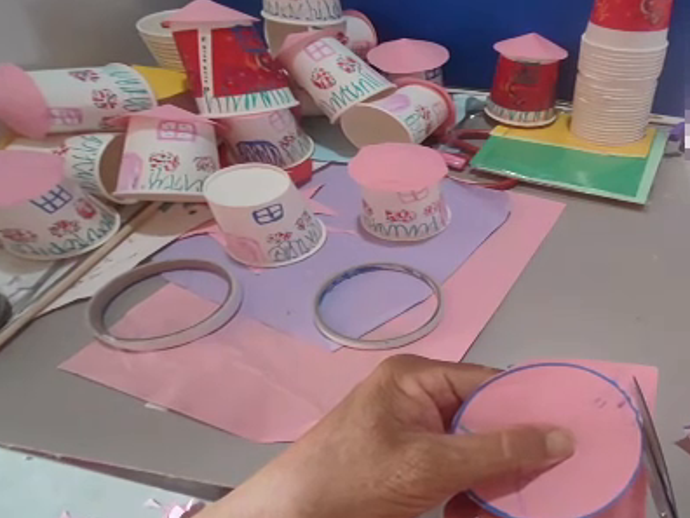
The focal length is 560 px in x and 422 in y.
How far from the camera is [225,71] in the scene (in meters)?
0.434

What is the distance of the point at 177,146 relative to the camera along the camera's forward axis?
1.424 ft

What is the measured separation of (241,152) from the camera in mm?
490

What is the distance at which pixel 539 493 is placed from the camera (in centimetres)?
20.0

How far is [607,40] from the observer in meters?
0.399

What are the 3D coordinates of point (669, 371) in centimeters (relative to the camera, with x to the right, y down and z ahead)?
(19.4, 9.5, 30.4)

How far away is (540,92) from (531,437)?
414 millimetres

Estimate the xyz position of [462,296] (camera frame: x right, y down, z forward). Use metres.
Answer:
(0.080, 0.035, 0.380)

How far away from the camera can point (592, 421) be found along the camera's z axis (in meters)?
0.203

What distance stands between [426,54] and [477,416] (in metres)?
0.435

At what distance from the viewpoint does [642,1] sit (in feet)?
1.170

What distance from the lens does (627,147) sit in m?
0.456

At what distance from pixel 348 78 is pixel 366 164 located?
0.120 m

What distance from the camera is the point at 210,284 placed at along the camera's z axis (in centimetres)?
42.3

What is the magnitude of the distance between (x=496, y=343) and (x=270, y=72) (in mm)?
310

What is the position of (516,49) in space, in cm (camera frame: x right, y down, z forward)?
(14.3, -24.1, 45.1)
